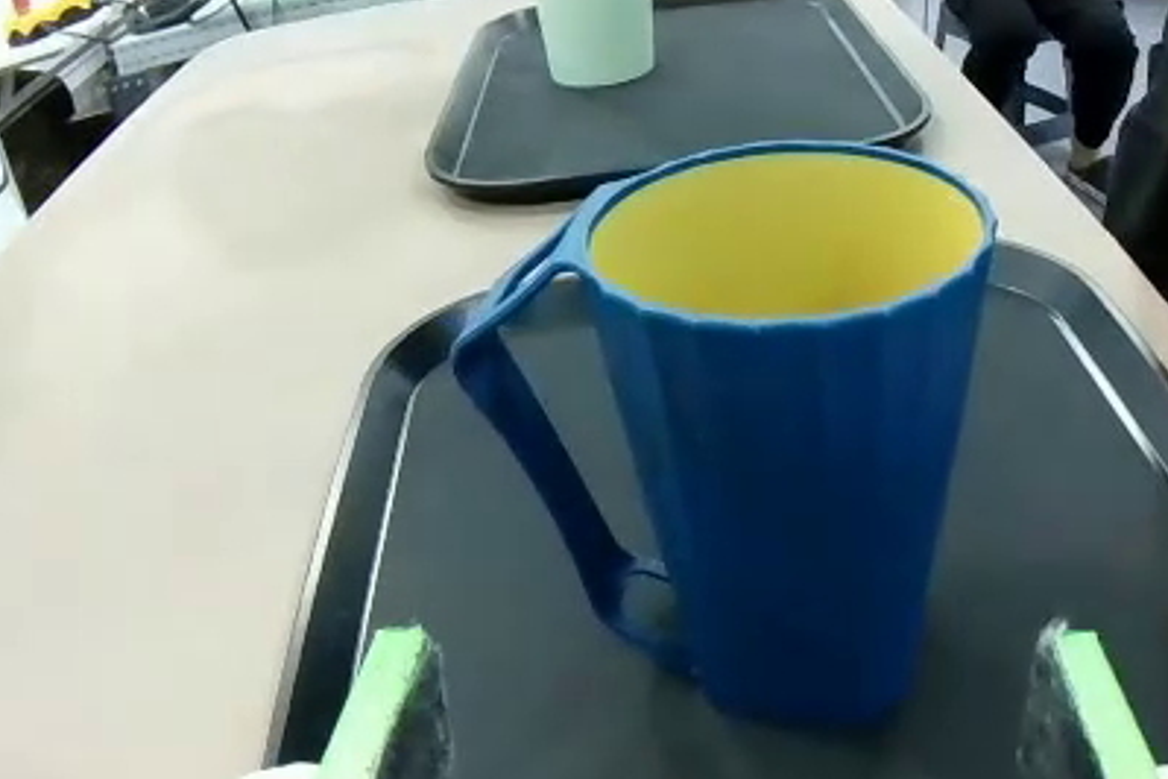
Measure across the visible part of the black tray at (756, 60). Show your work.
Actual size ≈ 26.9 cm
Edges: (439, 120), (891, 57)
Apparent size = √((891 − 439)² + (120 − 57)²) = 456 px
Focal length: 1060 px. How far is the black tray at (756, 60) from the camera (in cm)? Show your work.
Depth = focal length × actual size / apparent size = 1060 × 26.9 / 456 = 62.5 cm
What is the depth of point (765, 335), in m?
0.167
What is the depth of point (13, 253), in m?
0.535
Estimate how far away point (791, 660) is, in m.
0.224
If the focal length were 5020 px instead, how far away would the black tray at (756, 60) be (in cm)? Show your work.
Depth = focal length × actual size / apparent size = 5020 × 26.9 / 456 = 296.1 cm
